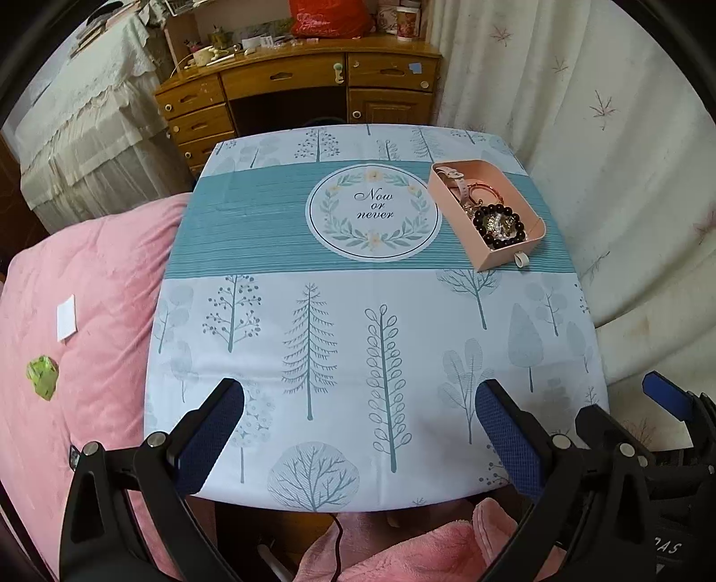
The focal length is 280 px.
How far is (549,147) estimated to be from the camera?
1.174 feet

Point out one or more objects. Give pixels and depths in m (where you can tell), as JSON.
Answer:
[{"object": "pink-strapped watch", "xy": [456, 178], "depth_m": 0.348}, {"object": "pink drawer-like jewelry box", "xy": [508, 257], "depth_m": 0.335}, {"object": "dark bead bracelet", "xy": [500, 223]}, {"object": "curtain", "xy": [627, 178]}, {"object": "pink bed", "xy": [104, 276]}, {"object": "wooden desk", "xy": [291, 90], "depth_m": 0.817}]

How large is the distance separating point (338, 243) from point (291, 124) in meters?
1.296

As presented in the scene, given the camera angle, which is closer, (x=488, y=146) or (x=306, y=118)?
(x=488, y=146)

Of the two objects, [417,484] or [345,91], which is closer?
[417,484]

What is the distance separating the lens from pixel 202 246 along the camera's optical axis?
374 millimetres

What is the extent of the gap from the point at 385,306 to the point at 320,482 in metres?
0.217

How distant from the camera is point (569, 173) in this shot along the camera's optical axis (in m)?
0.328

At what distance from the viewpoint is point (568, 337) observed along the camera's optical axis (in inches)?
12.12

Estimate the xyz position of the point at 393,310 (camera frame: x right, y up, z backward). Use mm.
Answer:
(44, -8, -328)

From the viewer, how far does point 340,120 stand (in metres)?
1.194

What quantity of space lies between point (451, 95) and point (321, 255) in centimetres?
80.1

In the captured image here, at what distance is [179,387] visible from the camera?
0.947 feet

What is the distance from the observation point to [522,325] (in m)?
0.317

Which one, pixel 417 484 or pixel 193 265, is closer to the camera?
pixel 417 484

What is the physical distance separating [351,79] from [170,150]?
3.114 ft

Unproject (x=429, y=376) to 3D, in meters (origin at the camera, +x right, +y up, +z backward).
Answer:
(0.081, -0.082, -0.295)

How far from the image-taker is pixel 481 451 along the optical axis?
257 mm
